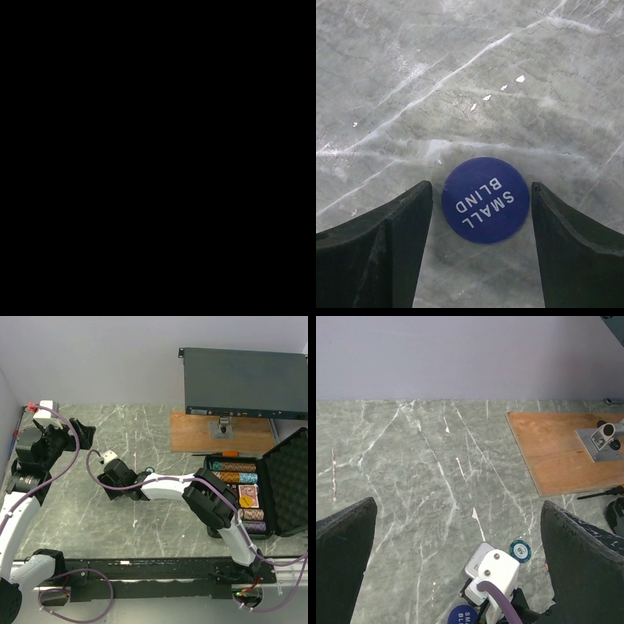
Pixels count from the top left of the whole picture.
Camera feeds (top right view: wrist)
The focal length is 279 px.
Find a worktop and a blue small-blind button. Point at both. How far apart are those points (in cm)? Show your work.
Worktop: at (407, 77), depth: about 15.3 cm
Blue small-blind button: at (485, 200), depth: about 15.0 cm
Difference in the image plane: about 8.0 cm
Depth difference = 15.3 - 15.0 = 0.3 cm
Total distance = sqrt(difference in the image plane^2 + depth difference^2) = sqrt(8.0^2 + 0.3^2) = 8.0 cm
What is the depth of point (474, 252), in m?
0.157
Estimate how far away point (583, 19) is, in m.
0.148
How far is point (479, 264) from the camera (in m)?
0.157
